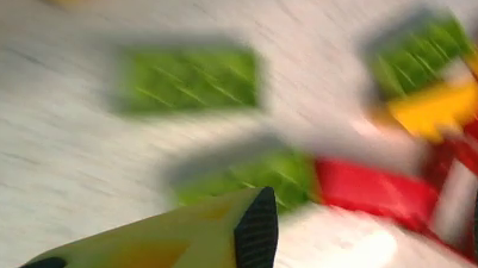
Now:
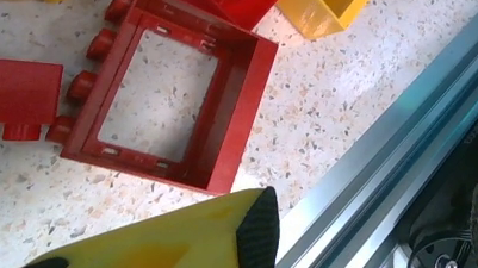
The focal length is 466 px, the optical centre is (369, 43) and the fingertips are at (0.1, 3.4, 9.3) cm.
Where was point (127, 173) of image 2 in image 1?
[446, 251]
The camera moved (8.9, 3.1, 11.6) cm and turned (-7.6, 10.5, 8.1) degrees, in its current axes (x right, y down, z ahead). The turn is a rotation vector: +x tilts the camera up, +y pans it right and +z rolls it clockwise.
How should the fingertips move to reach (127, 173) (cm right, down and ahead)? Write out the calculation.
Match in image 1: (446, 251)
Lens distortion: small
Corrected for the turn = (446, 251) rotated by (7.6, -10.5, -8.1) degrees = (381, 172)
Parallax in x = 381 - 127 = 254 px
Pixels from centre = 381 - 369 = 12 px
Depth = (focal length * move right - pixels from centre * move ahead) / parallax = (466 * 8.9 - 12 * 11.6) / 254 = (4147.4 - 139.2) / 254 = 4008.2 / 254 = 15.8 cm
Right of the camera = (x - centre x) * depth / focal length = (127 - 369) * 15.8 / 466 = -8.2 cm
Down from the camera = (y - centre y) * depth / focal length = (173 - 43) * 15.8 / 466 = 4.4 cm
From the fingertips = (right, down, depth) - fingertips = (-8.2, 4.4, 15.8) - (0.1, 3.4, 9.3) = (-8.3, 1.0, 6.5) cm
Is that point where the fingertips would close? no
